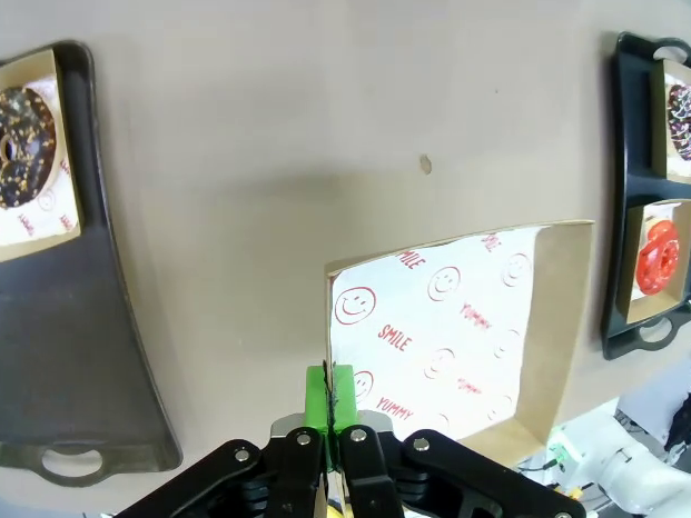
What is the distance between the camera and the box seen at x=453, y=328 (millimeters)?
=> Approx. 176 millimeters.
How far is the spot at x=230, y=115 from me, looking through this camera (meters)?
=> Approx. 0.285 meters.
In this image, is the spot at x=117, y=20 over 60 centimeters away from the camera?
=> No.
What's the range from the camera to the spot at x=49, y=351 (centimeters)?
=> Approx. 29.5 centimeters.
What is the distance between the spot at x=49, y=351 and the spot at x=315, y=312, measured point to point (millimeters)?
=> Approx. 256 millimeters.
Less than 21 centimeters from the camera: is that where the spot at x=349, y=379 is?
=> Yes.
